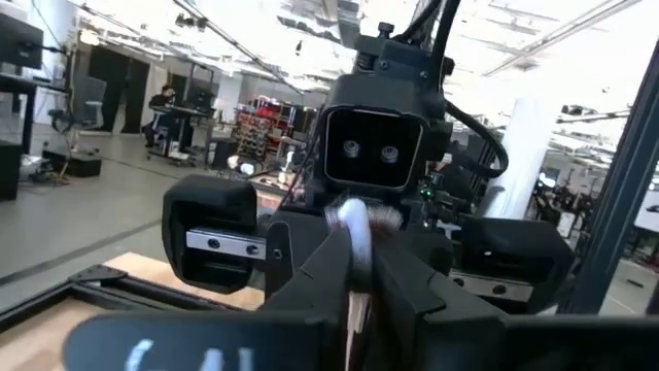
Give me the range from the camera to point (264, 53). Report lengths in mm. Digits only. 4861
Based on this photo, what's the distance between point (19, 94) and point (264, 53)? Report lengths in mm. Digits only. 2841
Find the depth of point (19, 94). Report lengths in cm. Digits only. 315.9
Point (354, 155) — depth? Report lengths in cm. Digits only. 16.2
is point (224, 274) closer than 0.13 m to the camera No
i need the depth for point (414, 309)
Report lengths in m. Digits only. 0.062
